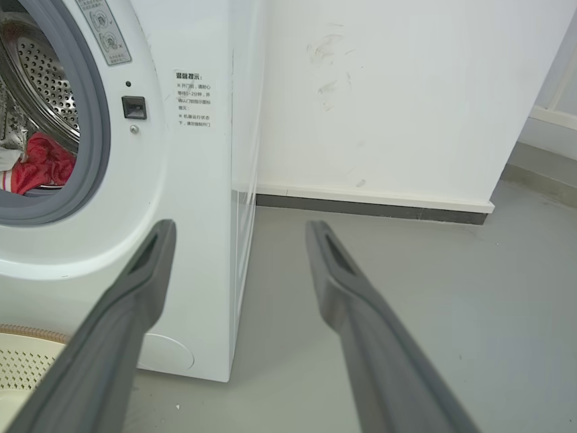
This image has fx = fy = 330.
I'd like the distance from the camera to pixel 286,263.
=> 34.1 inches
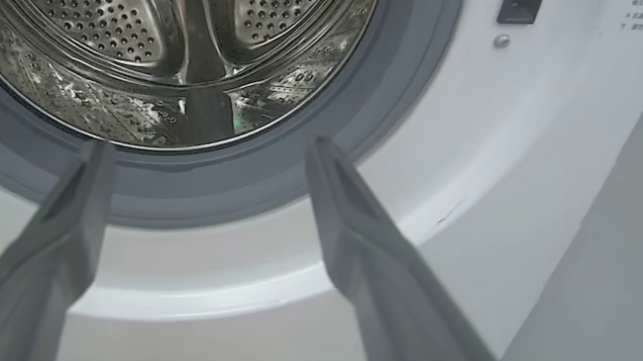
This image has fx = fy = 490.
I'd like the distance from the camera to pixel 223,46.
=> 27.1 inches
